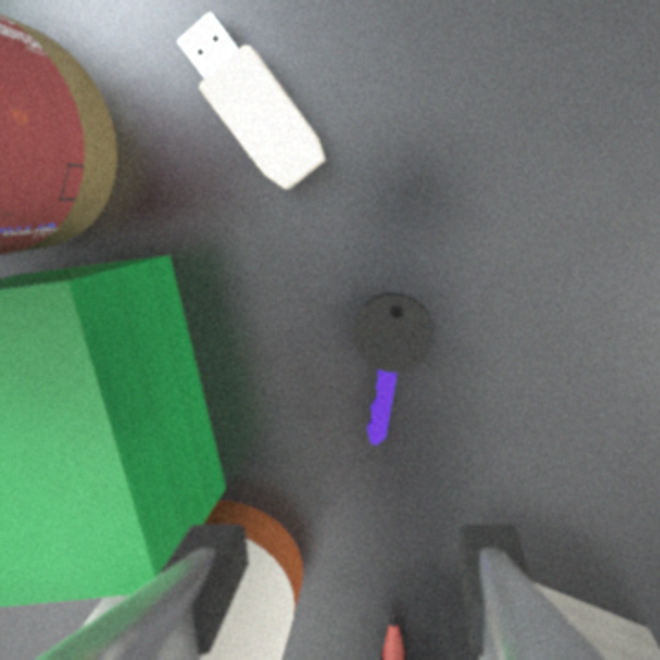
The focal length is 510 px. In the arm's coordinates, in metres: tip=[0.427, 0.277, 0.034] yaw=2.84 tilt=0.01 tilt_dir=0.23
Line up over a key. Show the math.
Key: at (391, 347)
Going straight down, the gripper lands at: (380, 384)
Gap right in the picture ≈ 0.004 m
Gap up in the picture ≈ 0.013 m
Picture right, in the arm's axes = (cos(yaw), sin(yaw)) = (cos(2.84), sin(2.84)) = (-0.955, 0.297)
Picture up, in the arm's axes = (-sin(yaw), cos(yaw)) = (-0.297, -0.955)
Move = gap right × picture right + gap up × picture up = 0.004 × (-0.955, 0.297) + 0.013 × (-0.297, -0.955) = (-0.008, -0.011) m
New position = tip + move = (0.427, 0.277) + (-0.008, -0.011) = (0.419, 0.266) m
Distance to move = √((-0.008)² + (-0.011)²) = 0.014 m
Already lined up (within 0.02 m)? 0.014 < 0.02, so yes
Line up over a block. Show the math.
Block: at (55, 424)
Going straight down, the gripper lands at: (380, 384)
Gap right in the picture ≈ -0.071 m
Gap up in the picture ≈ 0.007 m (as if seen from straight overhead; perspective puts the point's pixel below the landing spot)
Picture right, in the arm's axes = (cos(yaw), sin(yaw)) = (cos(2.84), sin(2.84)) = (-0.955, 0.297)
Picture up, in the arm's axes = (-sin(yaw), cos(yaw)) = (-0.297, -0.955)
Move = gap right × picture right + gap up × picture up = -0.071 × (-0.955, 0.297) + 0.007 × (-0.297, -0.955) = (0.066, -0.028) m
New position = tip + move = (0.427, 0.277) + (0.066, -0.028) = (0.493, 0.249) m
Distance to move = √(0.066² + (-0.028)²) = 0.072 m
Already lined up (within 0.02 m)? 0.072 ≥ 0.02, so no
